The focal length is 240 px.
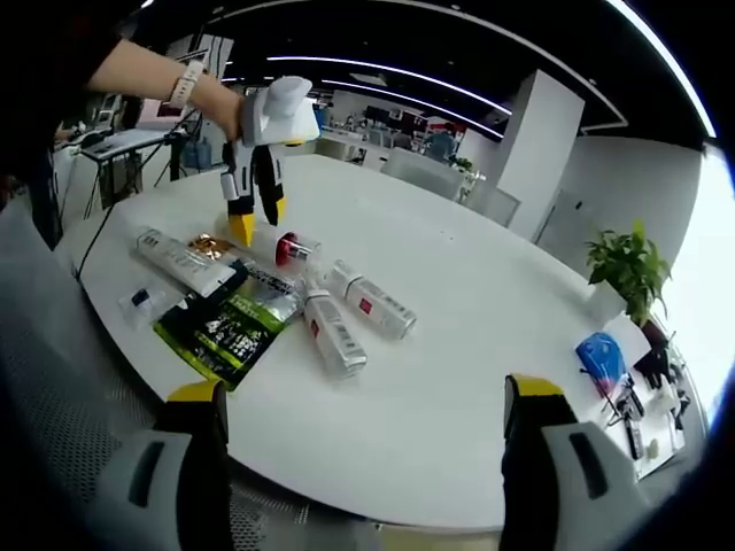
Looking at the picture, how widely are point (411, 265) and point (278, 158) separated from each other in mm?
271

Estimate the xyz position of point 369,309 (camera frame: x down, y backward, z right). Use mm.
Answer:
(38, -265, 5)

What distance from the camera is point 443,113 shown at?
15.403 ft

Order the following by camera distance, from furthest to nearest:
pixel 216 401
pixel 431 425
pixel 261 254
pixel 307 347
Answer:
pixel 261 254, pixel 307 347, pixel 431 425, pixel 216 401

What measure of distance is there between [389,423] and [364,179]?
860 mm

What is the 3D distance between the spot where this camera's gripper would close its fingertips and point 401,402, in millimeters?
92

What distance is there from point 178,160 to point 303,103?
687 millimetres

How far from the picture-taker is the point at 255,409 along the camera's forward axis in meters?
0.152

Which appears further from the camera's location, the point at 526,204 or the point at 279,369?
the point at 526,204

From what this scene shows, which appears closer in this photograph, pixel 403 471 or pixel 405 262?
pixel 403 471

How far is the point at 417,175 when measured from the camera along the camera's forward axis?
1237 millimetres

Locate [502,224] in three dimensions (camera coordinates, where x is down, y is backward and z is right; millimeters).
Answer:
(-413, -1713, 1117)

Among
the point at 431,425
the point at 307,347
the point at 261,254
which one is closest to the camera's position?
the point at 431,425

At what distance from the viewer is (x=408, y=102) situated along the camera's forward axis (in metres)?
4.705

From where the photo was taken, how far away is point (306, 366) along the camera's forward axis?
20.0cm

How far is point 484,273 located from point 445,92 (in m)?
5.725

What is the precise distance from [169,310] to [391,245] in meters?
0.377

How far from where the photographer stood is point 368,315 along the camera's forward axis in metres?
0.267

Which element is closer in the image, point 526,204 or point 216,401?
point 216,401

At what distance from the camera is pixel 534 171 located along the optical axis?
195.7 centimetres

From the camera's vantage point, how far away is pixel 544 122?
162.1 cm

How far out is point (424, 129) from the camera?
13.939 feet

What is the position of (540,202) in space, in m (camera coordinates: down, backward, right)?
(-0.816, -2.106, 1.968)

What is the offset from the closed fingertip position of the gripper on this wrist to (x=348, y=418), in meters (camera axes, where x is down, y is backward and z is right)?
(0.060, -0.042, -0.025)

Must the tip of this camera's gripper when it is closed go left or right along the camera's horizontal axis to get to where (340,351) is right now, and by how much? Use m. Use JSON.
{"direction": "left", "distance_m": 0.031}

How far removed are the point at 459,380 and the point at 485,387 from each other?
3.6 cm

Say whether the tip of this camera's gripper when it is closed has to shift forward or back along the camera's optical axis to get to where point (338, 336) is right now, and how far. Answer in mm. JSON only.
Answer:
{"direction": "forward", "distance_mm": 75}
